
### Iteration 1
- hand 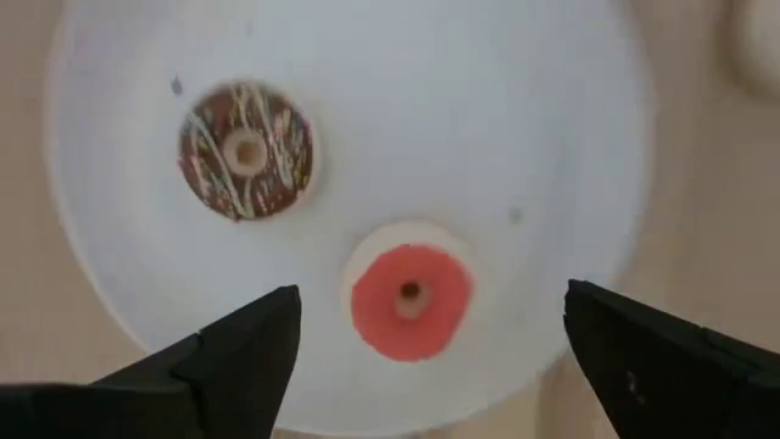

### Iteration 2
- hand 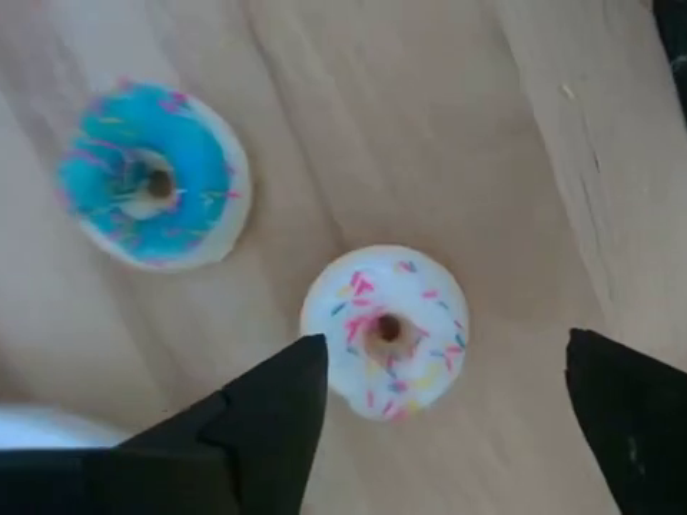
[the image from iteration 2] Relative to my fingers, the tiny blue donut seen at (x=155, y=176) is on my left.

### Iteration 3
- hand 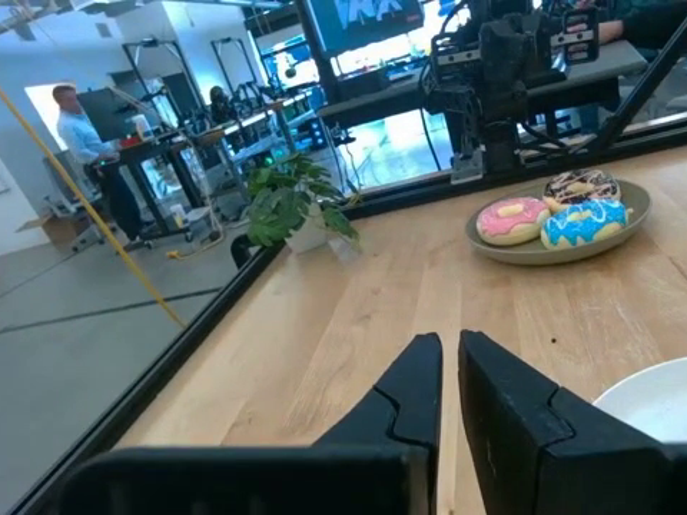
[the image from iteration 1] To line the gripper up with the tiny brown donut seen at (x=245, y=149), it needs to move 59 mm left.
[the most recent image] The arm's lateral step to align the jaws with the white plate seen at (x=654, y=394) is 136 mm right.
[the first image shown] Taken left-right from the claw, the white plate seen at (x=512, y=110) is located 32 mm right.
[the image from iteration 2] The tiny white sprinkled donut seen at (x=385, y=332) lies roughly 27 mm from the fingertips.
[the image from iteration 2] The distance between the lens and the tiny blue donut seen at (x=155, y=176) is 128 mm.
